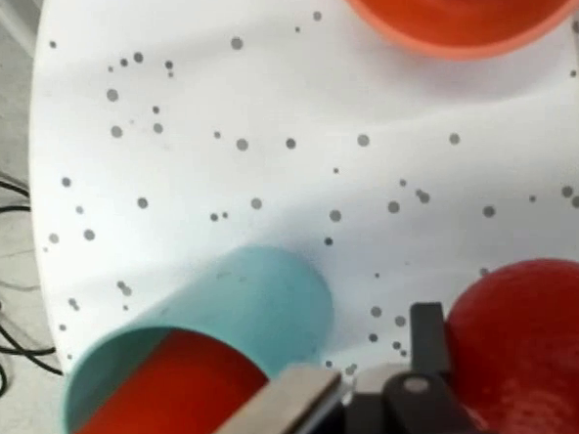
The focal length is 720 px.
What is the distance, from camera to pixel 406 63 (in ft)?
0.609

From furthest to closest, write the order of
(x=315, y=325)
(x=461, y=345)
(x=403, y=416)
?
1. (x=315, y=325)
2. (x=461, y=345)
3. (x=403, y=416)

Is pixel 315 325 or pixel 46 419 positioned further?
pixel 46 419

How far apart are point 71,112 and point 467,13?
12.0cm

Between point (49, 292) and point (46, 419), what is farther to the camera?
point (46, 419)

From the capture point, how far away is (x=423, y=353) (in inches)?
5.39

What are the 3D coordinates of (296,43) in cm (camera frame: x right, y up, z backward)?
(0.3, 4.5, -19.3)

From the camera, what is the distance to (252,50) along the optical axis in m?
0.196

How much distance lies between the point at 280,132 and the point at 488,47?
7.5 centimetres

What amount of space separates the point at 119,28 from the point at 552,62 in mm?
113

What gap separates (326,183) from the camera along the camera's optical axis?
0.199 meters

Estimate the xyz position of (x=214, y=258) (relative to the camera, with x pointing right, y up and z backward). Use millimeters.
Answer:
(-21, -12, -214)

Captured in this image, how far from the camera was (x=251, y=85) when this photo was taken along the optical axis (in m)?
0.199

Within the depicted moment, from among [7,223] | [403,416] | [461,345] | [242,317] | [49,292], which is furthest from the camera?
[7,223]

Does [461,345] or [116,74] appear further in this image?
[116,74]

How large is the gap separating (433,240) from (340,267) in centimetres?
2.8

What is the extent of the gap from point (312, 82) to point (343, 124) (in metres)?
0.013

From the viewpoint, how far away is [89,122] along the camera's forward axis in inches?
8.41

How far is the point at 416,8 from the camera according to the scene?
5.59 inches

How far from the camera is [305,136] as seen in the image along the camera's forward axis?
0.198m

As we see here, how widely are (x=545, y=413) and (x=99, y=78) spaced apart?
0.481 ft

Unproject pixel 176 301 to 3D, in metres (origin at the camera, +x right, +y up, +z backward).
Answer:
(-0.027, -0.021, -0.181)

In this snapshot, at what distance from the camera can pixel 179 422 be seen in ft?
0.475
